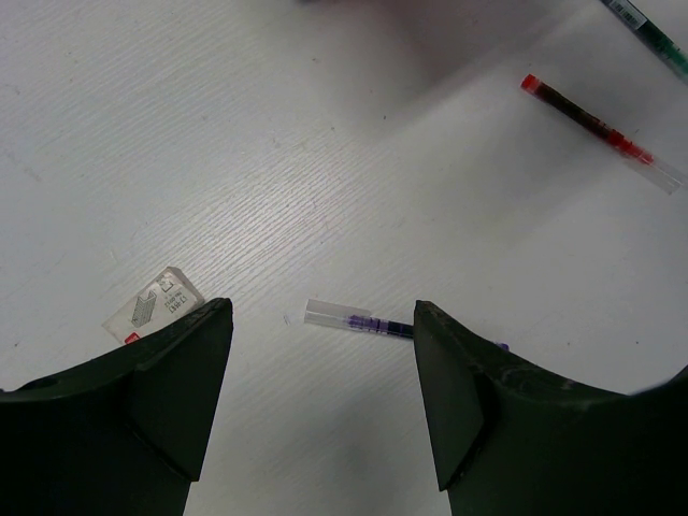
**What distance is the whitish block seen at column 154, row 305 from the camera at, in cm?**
26.2 cm

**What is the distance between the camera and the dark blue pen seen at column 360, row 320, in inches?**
11.2 in

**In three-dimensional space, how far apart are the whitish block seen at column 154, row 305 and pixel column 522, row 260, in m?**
0.253 m

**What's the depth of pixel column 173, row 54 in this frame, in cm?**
29.7 cm

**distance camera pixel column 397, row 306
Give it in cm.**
29.1 cm

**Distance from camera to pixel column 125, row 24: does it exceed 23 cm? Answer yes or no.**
yes

